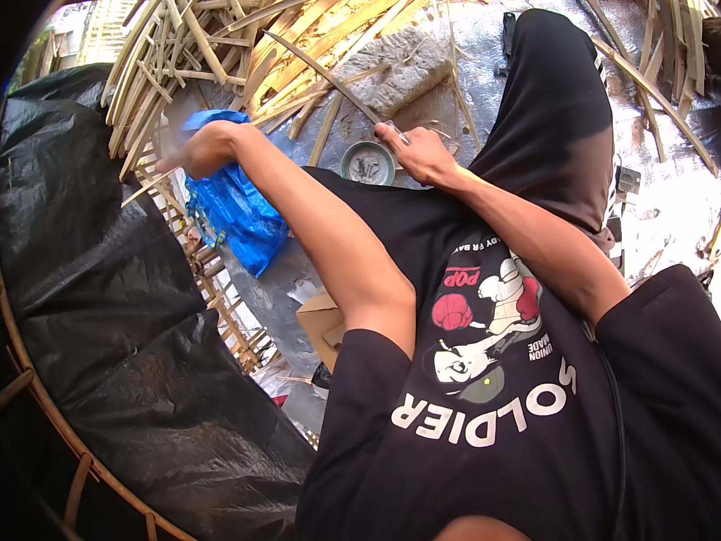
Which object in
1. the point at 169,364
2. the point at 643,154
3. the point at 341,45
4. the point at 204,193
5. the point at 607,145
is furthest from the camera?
the point at 169,364

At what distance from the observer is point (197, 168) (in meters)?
0.286

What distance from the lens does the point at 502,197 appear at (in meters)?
0.301

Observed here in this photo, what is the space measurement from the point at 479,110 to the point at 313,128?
40.4cm

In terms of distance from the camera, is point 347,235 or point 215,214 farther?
point 215,214

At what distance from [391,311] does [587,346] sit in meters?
0.192

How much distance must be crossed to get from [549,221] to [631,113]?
464 millimetres

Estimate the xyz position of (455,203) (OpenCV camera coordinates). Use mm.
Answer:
(146, -104, 403)

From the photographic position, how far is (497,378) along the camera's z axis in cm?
21.2

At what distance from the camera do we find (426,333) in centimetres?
30.3

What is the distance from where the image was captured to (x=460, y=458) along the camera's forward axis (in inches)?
6.60

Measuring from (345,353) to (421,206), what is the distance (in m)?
0.258

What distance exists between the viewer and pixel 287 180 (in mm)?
281

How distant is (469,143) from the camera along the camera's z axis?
0.499 metres

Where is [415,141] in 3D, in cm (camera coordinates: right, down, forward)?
(7.7, -18.9, 36.7)

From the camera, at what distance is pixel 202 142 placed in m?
0.264

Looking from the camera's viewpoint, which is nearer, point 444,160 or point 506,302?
point 506,302

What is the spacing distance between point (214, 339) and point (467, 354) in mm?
1366

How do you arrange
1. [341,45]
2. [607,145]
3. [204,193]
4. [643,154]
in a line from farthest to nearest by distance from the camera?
[204,193]
[341,45]
[643,154]
[607,145]

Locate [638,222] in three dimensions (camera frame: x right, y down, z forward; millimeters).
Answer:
(643, -112, 392)

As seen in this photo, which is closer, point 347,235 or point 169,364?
point 347,235

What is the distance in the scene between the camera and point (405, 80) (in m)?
0.426

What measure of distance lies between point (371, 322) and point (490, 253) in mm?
180
